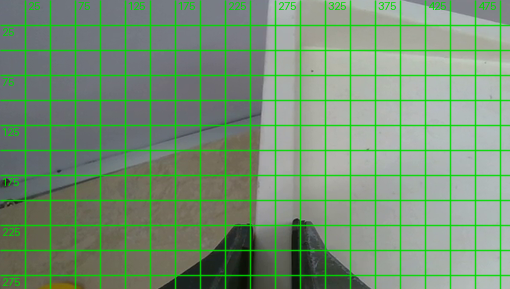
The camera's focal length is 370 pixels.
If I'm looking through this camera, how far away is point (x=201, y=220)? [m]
About 0.415 m.
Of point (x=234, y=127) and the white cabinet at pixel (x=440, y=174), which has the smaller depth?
The white cabinet at pixel (x=440, y=174).
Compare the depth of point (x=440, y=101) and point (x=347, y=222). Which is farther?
Point (x=440, y=101).
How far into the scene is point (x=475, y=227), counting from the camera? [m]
About 0.170 m.
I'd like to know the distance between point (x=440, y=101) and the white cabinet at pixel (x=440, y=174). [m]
About 0.046 m.
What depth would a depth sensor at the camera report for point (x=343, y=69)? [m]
About 0.206 m.
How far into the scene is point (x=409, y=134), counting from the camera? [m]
About 0.190 m.
